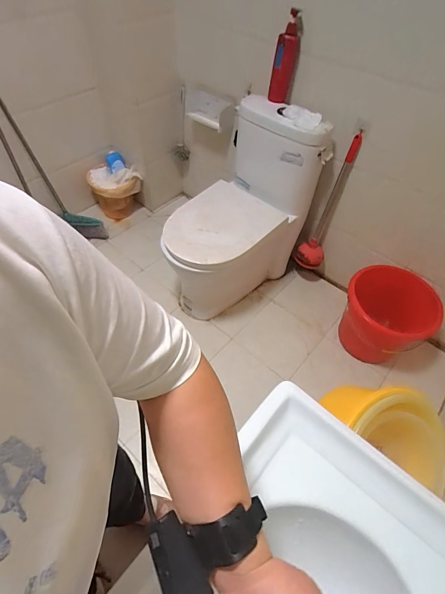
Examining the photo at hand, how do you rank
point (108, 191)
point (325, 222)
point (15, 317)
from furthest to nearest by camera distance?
point (108, 191)
point (325, 222)
point (15, 317)

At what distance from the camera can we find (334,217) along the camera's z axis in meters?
1.454

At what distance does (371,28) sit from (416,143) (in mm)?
448

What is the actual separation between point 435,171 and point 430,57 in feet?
1.333

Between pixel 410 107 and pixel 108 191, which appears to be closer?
pixel 410 107

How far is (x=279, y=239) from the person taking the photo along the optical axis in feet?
4.385

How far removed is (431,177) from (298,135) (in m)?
0.498

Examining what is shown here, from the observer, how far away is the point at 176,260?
1.213 metres

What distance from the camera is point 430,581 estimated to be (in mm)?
430

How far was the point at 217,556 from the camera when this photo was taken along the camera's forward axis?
0.278 m

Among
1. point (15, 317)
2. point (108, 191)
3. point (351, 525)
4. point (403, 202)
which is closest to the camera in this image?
point (15, 317)

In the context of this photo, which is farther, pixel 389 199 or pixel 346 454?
pixel 389 199

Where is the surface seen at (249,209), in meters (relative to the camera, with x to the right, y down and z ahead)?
(0.104, -0.335, 1.272)

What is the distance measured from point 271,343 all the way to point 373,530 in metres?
1.064

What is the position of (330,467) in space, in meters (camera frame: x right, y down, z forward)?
(0.164, 0.258, 0.501)

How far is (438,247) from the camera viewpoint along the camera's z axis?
1.292m

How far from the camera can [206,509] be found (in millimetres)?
289

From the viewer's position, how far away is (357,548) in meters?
0.456

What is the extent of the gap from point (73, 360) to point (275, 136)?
1165mm

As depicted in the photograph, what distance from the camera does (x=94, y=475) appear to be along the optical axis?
23.7cm

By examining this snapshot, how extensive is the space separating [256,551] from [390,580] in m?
0.284

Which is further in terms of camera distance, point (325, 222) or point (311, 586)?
point (325, 222)

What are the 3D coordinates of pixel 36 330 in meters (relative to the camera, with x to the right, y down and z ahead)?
(-0.102, 0.018, 0.182)
